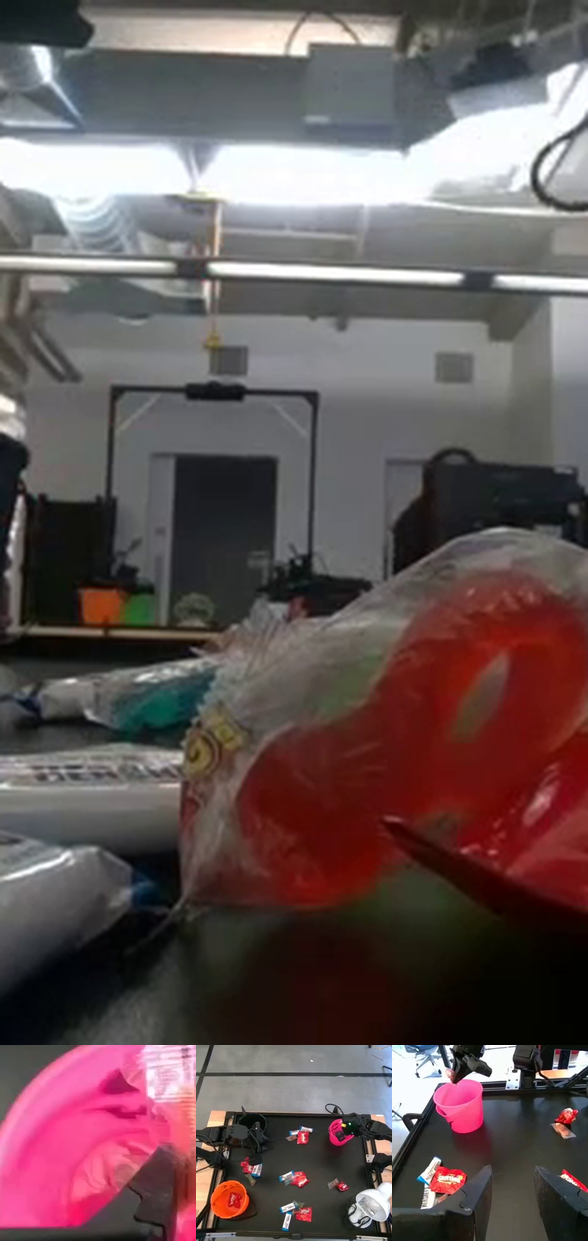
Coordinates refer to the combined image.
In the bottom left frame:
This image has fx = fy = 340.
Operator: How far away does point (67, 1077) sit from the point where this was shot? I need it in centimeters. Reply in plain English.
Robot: In this image, the depth of point (67, 1077) is roughly 15.8 centimeters.
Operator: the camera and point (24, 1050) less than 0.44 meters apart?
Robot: Yes
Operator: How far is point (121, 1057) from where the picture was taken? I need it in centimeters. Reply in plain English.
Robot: Point (121, 1057) is at a depth of 16.9 centimeters.
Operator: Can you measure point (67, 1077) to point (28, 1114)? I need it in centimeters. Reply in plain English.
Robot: From point (67, 1077) to point (28, 1114) it is 2.4 centimeters.
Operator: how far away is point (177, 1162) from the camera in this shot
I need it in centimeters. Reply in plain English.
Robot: From where the picture was taken, point (177, 1162) is about 8.9 centimeters away.
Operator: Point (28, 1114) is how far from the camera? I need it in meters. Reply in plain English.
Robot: In camera coordinates, point (28, 1114) has a depth of 0.151 meters.
